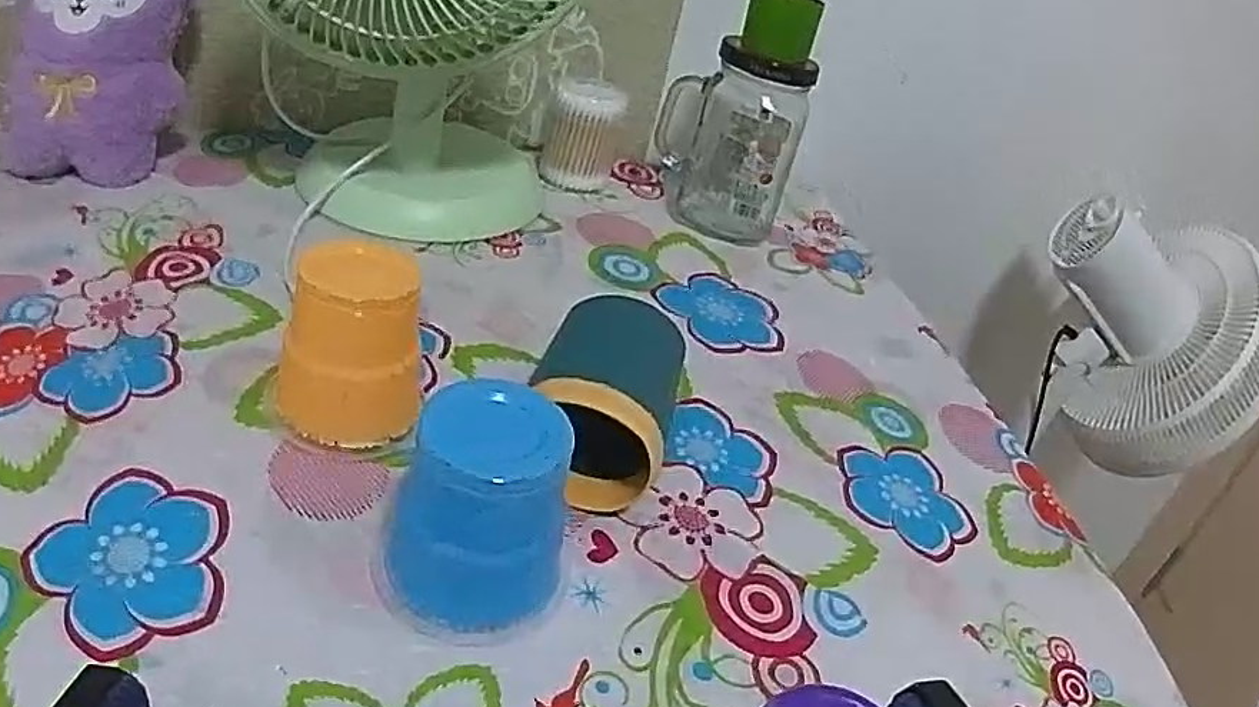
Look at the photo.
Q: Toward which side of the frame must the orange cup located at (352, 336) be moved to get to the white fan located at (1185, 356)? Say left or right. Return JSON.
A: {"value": "right"}
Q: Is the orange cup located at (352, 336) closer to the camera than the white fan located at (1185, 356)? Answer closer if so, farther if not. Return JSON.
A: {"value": "closer"}
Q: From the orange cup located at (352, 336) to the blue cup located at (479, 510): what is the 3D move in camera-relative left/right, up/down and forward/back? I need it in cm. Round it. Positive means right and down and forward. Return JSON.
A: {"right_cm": 5, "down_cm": 6, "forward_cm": -7}
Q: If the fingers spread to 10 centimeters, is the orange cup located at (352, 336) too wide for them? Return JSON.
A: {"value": false}
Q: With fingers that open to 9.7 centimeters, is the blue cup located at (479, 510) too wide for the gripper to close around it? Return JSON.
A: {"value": false}
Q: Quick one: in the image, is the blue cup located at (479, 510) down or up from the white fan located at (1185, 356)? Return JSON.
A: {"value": "down"}
